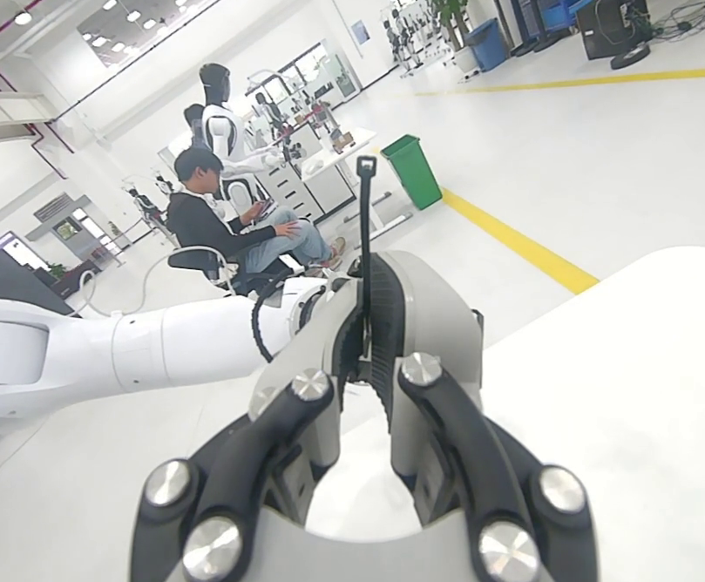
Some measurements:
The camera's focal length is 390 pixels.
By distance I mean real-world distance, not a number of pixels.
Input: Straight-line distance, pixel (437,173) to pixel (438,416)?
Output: ~317 centimetres
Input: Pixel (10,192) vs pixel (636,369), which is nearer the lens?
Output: Closer: pixel (636,369)
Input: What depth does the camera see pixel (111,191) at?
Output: Estimated at 620 centimetres.
